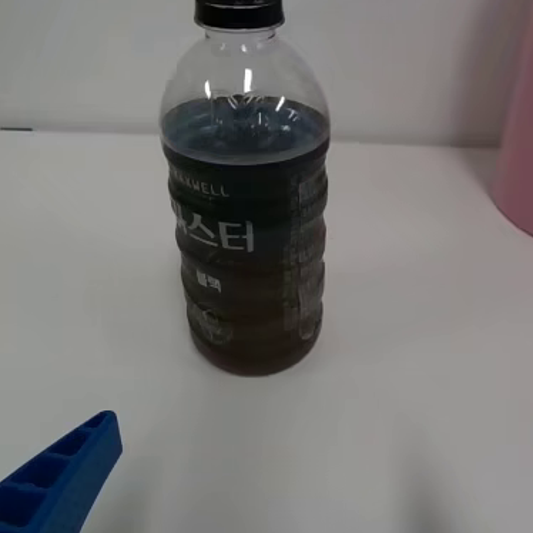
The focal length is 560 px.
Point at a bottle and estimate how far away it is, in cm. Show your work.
Pixel: (247, 170)
Edge pixels: (167, 161), (325, 161)
Span in the image = 325 − 167 = 158 px
Actual span ≈ 6.2 cm
Depth = focal length × actual span / span in the image = 560 × 6.2 / 158 = 22.0 cm
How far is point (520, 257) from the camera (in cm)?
38.0
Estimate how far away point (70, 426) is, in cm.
24.6
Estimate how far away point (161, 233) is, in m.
0.381
